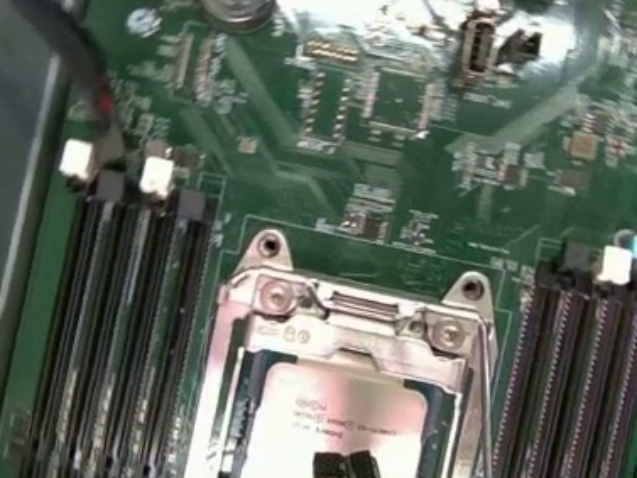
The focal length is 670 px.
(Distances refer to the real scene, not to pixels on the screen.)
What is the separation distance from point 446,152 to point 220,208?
0.062 m

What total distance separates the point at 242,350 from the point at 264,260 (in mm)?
24

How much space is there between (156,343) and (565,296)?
0.108 metres

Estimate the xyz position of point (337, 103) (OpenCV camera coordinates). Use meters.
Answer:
(0.005, -0.036, 0.177)

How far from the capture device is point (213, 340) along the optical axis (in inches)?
7.05

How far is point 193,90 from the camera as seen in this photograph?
0.178 meters

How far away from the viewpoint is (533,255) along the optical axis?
6.98 inches

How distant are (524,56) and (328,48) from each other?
0.051 m

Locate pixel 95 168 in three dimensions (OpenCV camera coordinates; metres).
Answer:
(-0.055, -0.018, 0.164)

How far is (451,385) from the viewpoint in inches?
6.81

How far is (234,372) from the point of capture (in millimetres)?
174

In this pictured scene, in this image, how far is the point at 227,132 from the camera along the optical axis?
17.8 cm

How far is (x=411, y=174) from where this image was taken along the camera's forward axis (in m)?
0.177

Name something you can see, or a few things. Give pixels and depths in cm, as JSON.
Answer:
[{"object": "silver cpu cover", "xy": [357, 311], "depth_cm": 17.3}]

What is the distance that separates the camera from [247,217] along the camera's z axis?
17.9cm
